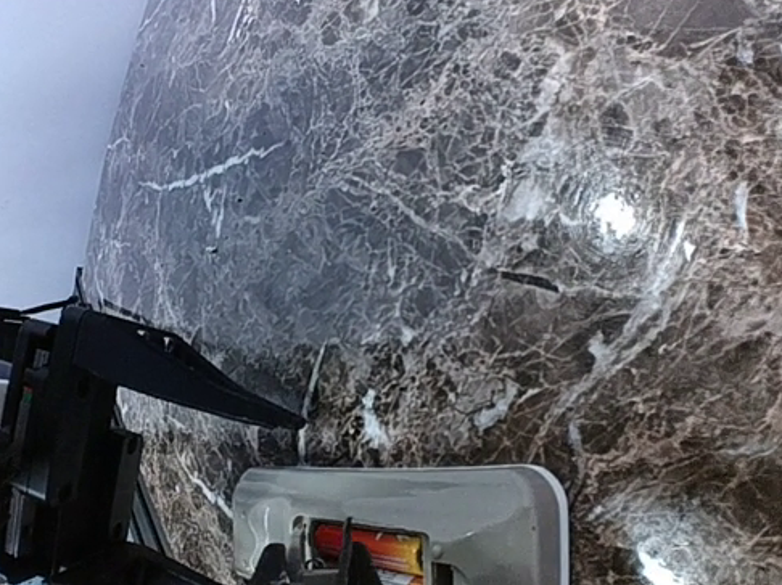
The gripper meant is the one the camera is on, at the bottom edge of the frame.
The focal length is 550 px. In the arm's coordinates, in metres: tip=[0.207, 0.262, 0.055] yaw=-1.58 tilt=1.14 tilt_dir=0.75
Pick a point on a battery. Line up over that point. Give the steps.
Battery: pixel (396, 553)
Where the gripper would land: (426, 544)
Offset right in the picture ≈ -0.009 m
Offset up in the picture ≈ -0.003 m
Picture right, in the arm's axes = (cos(yaw), sin(yaw)) = (cos(-1.58), sin(-1.58)) = (-0.009, -1.000)
Picture up, in the arm's axes = (-sin(yaw), cos(yaw)) = (1.000, -0.009)
Move = offset right * picture right + offset up * picture up = -0.009 * (-0.009, -1.000) + (-0.003) * (1.000, -0.009) = (-0.003, 0.009) m
New position = tip + move = (0.207, 0.262) + (-0.003, 0.009) = (0.204, 0.271) m
Distance to move = sqrt((-0.003)^2 + 0.009^2) = 0.009 m
Lined up before moving (within 0.02 m)? 0.009 < 0.02, so yes
